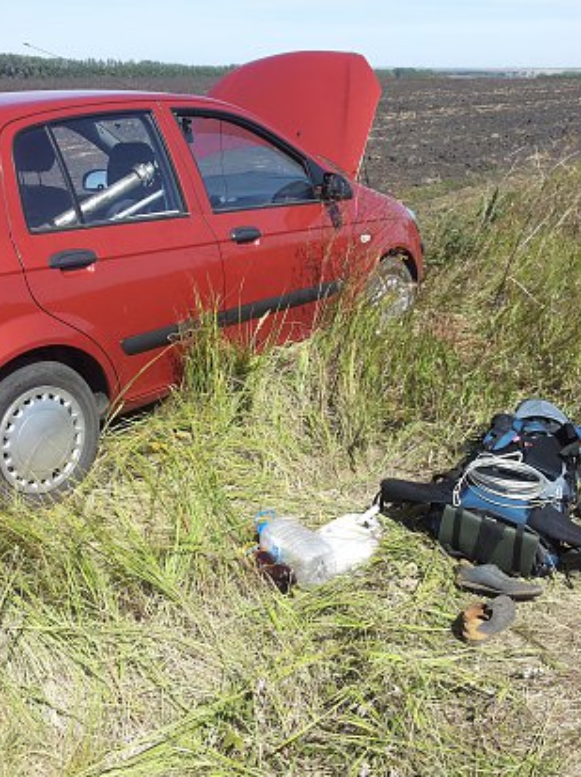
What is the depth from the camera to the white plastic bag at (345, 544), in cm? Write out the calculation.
Opposite edges: (317, 533), (379, 508)
Actual span across the line of sight ≈ 27.3 cm
Span in the image = √((379 - 317)² + (533 - 508)²) = 67 px
Focal length ≈ 870 px
Distance = focal length × actual span / span in the image = 870 × 27.3 / 67 = 354.5 cm
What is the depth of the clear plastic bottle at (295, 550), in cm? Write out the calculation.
Opposite edges: (260, 516), (328, 580)
Actual span across the line of sight ≈ 36.2 cm
Span in the image = √((328 - 260)² + (580 - 516)²) = 93 px
Distance = focal length × actual span / span in the image = 870 × 36.2 / 93 = 338.6 cm
